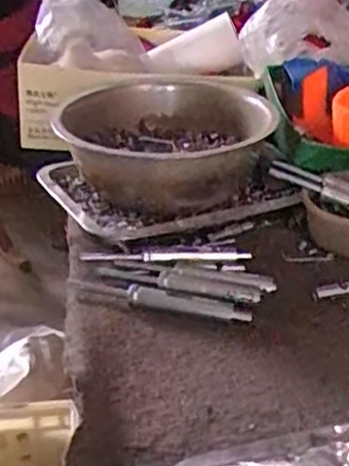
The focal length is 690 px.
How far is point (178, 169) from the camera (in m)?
0.678
